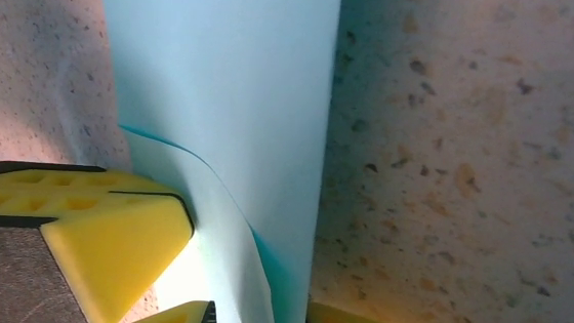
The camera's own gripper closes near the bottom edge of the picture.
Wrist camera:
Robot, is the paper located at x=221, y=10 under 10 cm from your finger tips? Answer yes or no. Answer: Yes
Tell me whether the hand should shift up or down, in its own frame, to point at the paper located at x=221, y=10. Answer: Up
